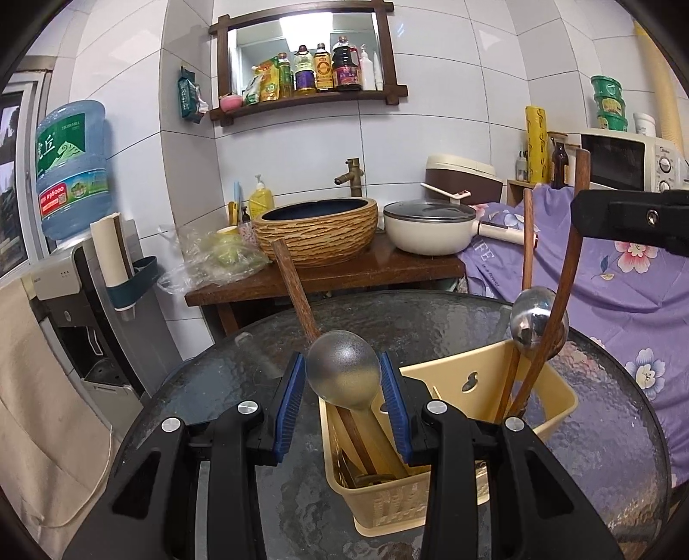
**Find the distance between the spoon near [345, 371] and the spot at pixel [395, 504]. I need it in centimetres.**
Around 7.8 centimeters

**Compute the depth of the spot at pixel [423, 213] in camera coordinates. I need it in centimetres.**
Around 66.7 centimeters

**Along the viewing direction, how far away is the spoon near [345, 371] (centimetres)?**
Around 11.9 centimeters

